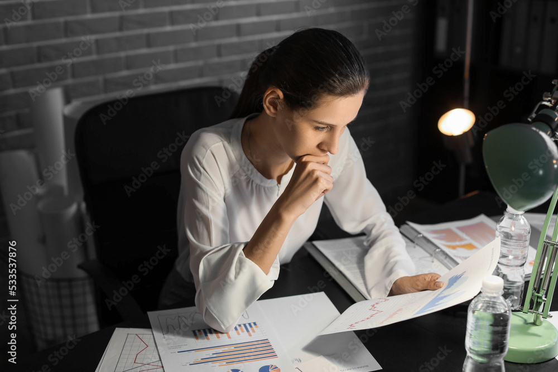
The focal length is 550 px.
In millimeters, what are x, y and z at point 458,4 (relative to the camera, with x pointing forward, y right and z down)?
(2850, 931, -941)

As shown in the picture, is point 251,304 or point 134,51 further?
point 134,51

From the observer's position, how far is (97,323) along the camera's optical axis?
2.12 m

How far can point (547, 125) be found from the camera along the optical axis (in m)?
0.96

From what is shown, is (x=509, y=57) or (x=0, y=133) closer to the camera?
(x=0, y=133)

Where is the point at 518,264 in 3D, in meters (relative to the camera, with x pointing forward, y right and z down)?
(1.17, 0.51, 0.17)

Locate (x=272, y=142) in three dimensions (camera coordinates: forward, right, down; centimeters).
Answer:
(133, -2, -11)

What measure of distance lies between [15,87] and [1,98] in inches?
2.6

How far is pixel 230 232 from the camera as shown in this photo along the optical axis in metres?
1.37

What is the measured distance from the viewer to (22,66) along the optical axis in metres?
2.06

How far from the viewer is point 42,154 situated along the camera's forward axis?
6.74 feet

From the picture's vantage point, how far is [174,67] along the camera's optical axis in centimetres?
243

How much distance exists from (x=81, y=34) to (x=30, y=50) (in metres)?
0.20

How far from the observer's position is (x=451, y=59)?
2.97 m

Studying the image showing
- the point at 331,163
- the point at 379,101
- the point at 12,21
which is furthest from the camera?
the point at 379,101

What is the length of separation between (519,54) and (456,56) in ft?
1.12

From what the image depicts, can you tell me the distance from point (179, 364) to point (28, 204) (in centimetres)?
135

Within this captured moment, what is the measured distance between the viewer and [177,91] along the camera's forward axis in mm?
1535

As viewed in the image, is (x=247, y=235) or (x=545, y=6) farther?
(x=545, y=6)

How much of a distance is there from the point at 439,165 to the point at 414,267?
6.83ft

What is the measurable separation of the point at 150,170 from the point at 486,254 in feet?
2.88

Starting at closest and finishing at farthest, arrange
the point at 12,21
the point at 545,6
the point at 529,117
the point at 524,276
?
the point at 529,117 → the point at 524,276 → the point at 12,21 → the point at 545,6

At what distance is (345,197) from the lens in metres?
1.45
